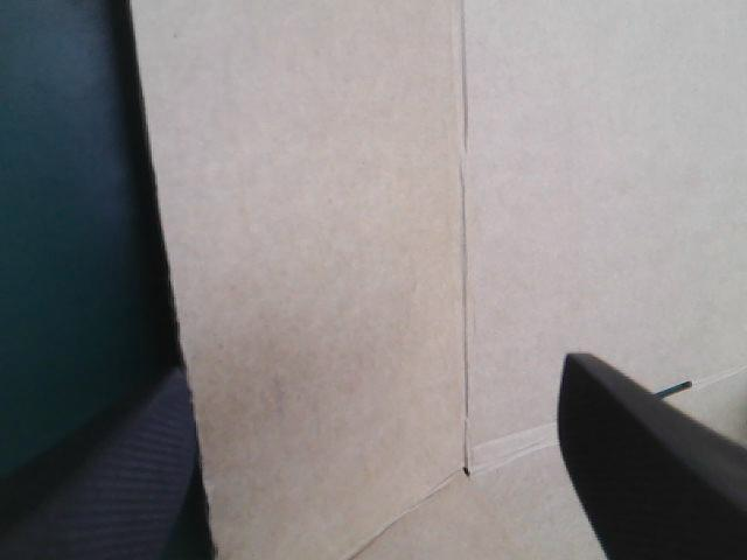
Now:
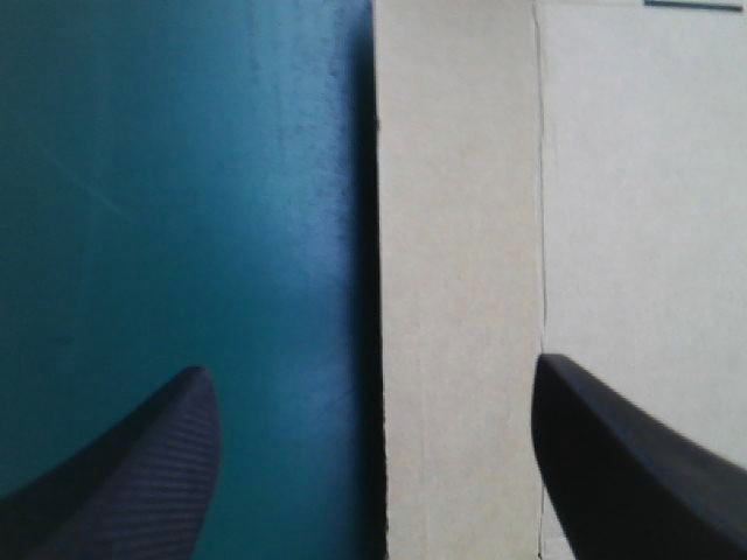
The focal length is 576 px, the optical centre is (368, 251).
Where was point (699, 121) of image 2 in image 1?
out of view
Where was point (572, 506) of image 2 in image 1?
on the gripper
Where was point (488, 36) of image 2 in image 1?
out of view
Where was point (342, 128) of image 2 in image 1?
out of view
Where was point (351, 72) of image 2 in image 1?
out of view
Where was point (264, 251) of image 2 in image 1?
out of view
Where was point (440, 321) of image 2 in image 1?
[337, 78]
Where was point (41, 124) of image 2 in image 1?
out of view
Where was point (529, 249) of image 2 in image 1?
out of view
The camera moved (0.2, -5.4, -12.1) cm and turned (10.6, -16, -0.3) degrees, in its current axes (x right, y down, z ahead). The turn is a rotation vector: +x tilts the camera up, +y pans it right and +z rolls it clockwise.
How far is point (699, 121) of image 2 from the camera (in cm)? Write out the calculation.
Match in image 1: out of view, so can't triangulate
Estimated depth ≈ 31.4 cm
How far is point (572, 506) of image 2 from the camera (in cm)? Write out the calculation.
Match in image 1: it moves with the camera, so can't triangulate
Estimated depth ≈ 10.1 cm
